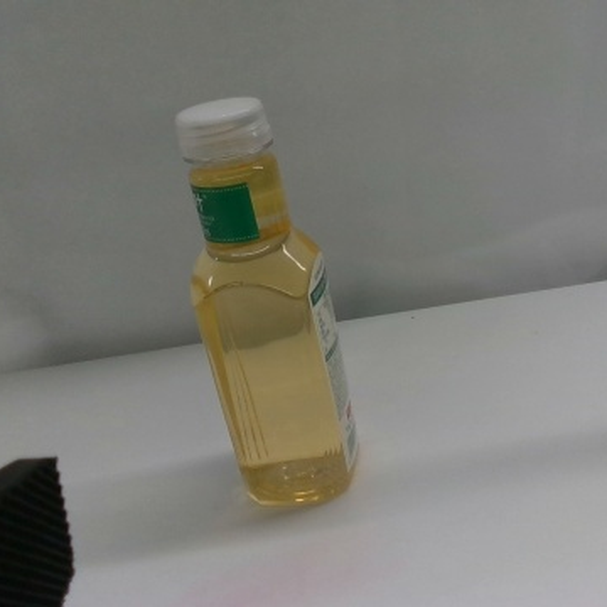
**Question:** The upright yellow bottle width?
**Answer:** Roughly 2.5 in.

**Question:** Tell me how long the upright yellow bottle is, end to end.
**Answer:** Roughly 8.1 in.

